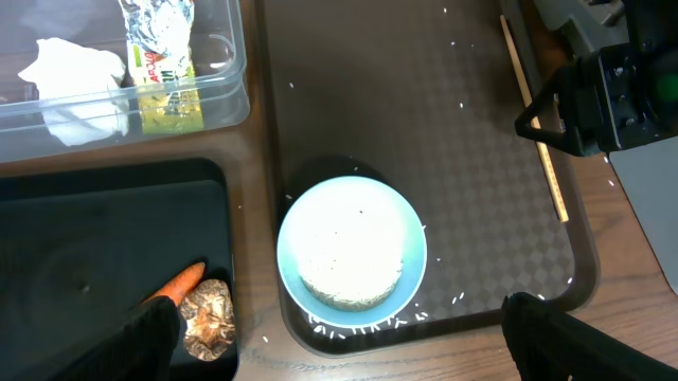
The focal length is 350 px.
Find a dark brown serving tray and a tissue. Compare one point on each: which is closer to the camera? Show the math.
Dark brown serving tray: pixel (394, 95), depth ≈ 35.8 cm
Tissue: pixel (74, 70), depth ≈ 31.6 cm
Comparison: 31.6 < 35.8
Closer: tissue
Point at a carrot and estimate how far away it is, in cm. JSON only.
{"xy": [184, 282], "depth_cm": 28.2}
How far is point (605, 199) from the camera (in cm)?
35.6
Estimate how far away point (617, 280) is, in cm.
33.7
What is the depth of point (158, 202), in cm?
31.3
